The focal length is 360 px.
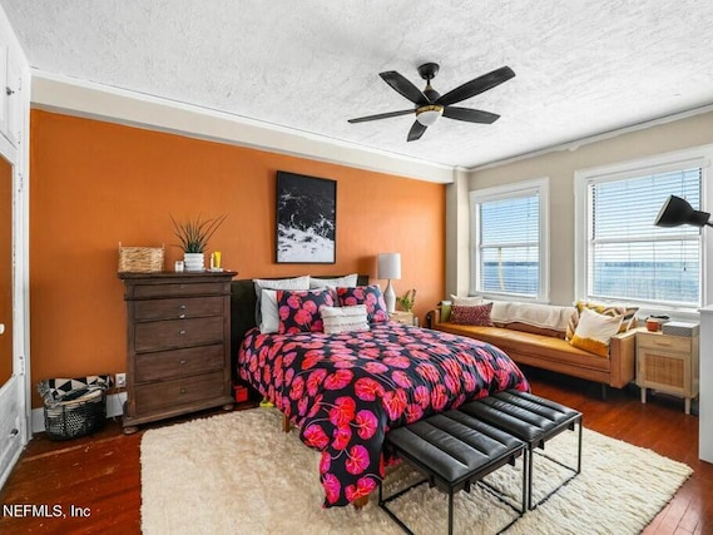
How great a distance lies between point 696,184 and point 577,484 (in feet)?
10.2

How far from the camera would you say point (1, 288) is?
7.00ft

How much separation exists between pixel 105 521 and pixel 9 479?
2.85 ft

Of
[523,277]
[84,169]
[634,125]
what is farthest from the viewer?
[523,277]

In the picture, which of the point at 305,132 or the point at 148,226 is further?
the point at 305,132

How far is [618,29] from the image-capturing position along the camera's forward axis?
219 cm

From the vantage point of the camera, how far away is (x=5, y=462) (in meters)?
2.10

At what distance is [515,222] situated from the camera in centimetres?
491

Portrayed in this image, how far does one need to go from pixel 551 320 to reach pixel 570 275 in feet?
1.97

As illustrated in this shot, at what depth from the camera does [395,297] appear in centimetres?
470

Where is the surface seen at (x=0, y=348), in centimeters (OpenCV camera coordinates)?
(-214, 49, 211)

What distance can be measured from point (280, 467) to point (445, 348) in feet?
4.36

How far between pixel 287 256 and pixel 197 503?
96.1 inches

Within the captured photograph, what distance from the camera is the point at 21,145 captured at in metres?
2.47

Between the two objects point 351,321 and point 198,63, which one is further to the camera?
point 351,321

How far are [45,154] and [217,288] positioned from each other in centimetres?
163

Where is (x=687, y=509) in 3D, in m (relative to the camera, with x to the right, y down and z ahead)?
(1.72, 1.26, 1.88)

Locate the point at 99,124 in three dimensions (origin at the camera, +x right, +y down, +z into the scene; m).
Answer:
(-2.12, -1.18, 2.91)

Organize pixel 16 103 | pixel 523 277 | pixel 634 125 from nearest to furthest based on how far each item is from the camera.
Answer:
pixel 16 103, pixel 634 125, pixel 523 277

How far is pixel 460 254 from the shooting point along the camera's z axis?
17.5 feet

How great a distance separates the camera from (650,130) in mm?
3612

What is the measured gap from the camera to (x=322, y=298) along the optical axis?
3356 millimetres

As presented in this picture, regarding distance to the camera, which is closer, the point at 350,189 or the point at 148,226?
the point at 148,226
